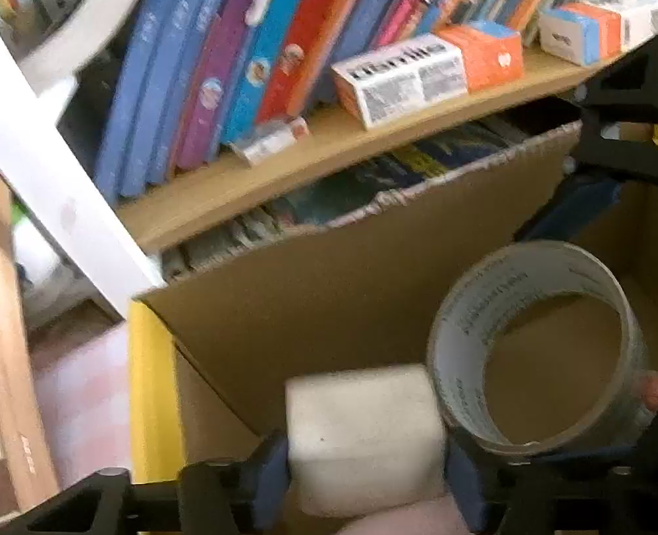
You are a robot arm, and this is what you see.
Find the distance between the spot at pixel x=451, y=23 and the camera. 14.7 inches
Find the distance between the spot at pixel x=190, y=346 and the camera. 7.5 inches
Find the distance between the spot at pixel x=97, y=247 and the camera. 12.3 inches
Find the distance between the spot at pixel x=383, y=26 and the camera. 14.2 inches
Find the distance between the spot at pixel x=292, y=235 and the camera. 6.8 inches
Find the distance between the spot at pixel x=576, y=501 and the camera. 3.1 inches
